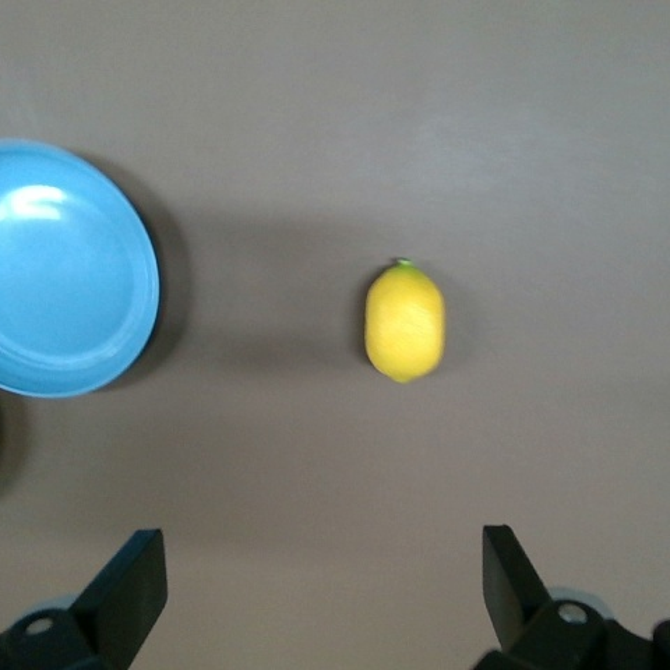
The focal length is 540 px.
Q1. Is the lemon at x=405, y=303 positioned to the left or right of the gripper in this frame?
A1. Right, that's it.

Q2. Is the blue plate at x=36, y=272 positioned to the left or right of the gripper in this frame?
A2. Left, that's it.

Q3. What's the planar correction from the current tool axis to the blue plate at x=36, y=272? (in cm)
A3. Move 24.6 centimeters to the left and 8.0 centimeters up.

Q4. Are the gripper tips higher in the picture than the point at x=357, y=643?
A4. Yes.

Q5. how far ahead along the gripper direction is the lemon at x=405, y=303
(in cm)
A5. The lemon at x=405, y=303 is 22.6 centimeters ahead.

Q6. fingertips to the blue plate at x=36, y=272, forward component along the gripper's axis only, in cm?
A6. About 27.9 centimeters, forward only.

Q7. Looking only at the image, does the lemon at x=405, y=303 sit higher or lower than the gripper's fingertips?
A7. In the image, the lemon at x=405, y=303 appears higher than the gripper's fingertips.

